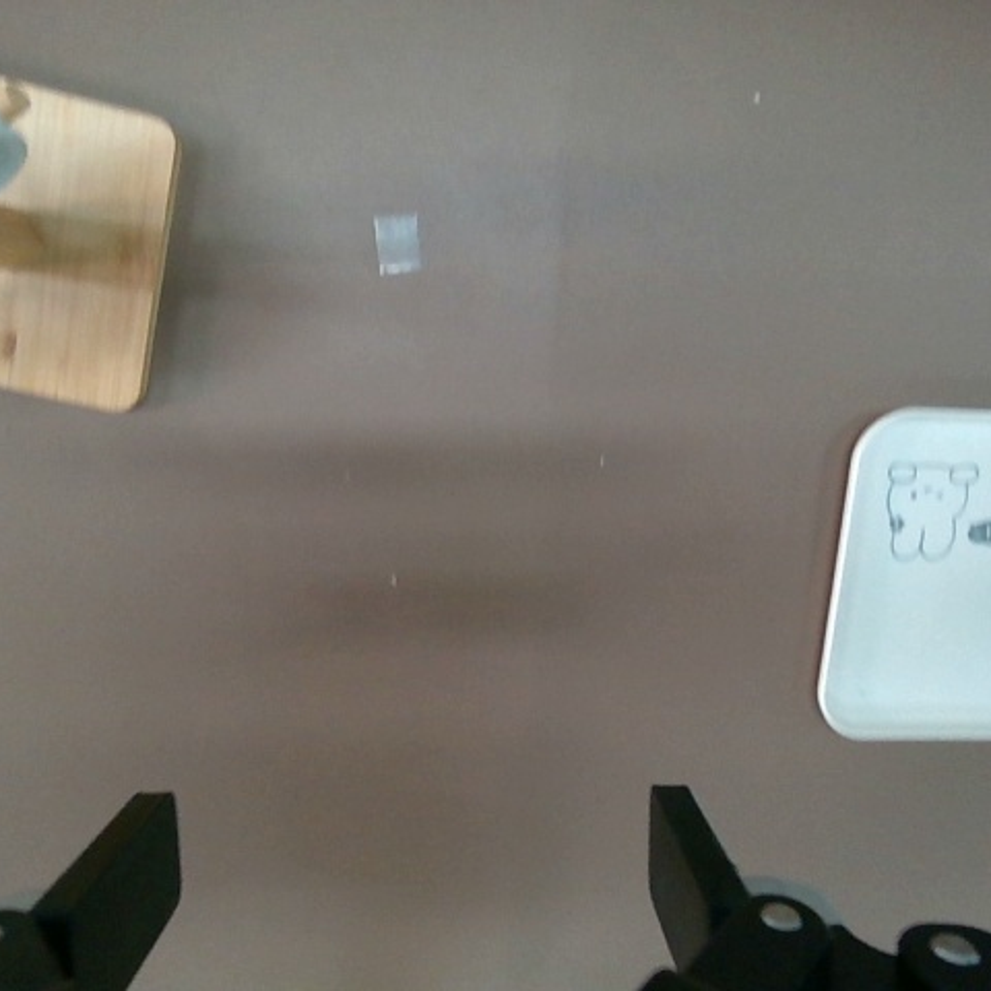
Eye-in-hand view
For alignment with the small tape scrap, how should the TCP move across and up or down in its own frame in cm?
Go 3.1 centimeters to the left and 18.4 centimeters up.
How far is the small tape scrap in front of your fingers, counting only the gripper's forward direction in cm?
30.3 centimeters from the fingertips.
